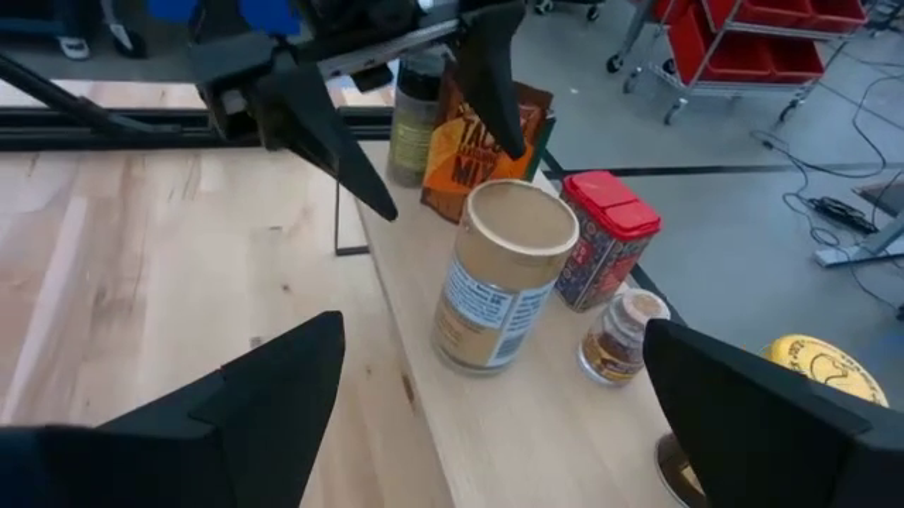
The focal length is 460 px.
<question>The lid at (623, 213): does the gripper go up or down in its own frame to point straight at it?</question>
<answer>down</answer>
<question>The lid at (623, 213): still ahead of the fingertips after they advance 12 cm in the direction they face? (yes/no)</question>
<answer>yes</answer>
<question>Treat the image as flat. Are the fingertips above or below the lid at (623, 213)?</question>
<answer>below</answer>
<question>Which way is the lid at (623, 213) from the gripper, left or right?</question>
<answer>right</answer>
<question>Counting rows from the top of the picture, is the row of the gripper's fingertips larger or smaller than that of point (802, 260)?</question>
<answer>larger</answer>
